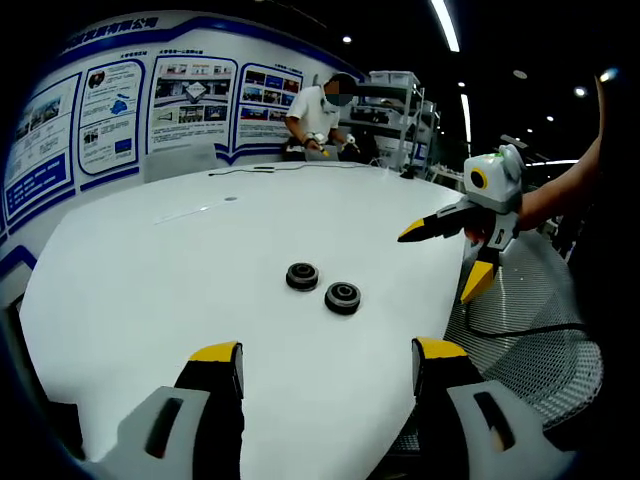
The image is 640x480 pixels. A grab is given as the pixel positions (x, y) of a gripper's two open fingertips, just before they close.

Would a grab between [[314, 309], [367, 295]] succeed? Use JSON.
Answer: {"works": true}

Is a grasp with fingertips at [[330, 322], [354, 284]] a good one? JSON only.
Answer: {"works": true}

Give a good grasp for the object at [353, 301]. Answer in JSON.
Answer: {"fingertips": [[316, 295], [366, 306]]}

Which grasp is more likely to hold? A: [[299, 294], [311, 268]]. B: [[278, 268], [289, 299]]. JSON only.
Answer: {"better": "A", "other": "slips"}

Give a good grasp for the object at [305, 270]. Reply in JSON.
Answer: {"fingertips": [[279, 277], [325, 281]]}

